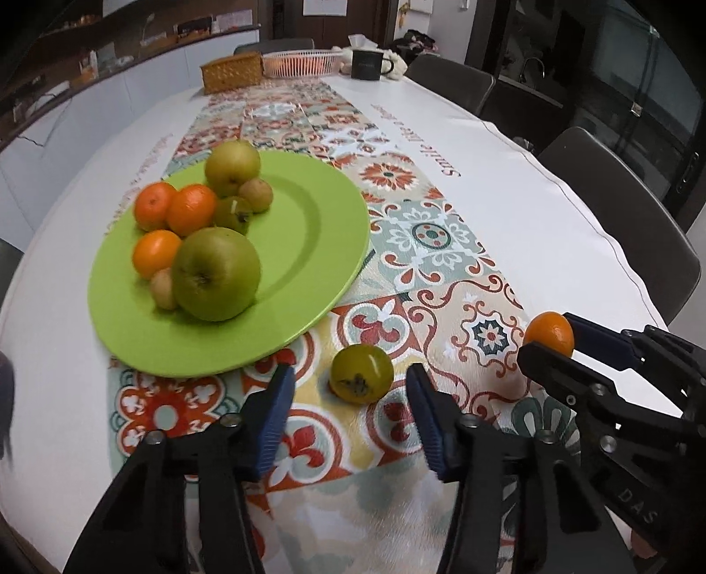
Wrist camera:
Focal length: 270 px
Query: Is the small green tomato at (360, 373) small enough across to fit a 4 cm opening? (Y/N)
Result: Y.
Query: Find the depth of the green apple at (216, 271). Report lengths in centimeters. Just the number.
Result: 11.5
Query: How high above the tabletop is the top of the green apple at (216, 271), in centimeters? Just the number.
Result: 5.1
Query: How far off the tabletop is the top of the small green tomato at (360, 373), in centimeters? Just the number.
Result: 2.6
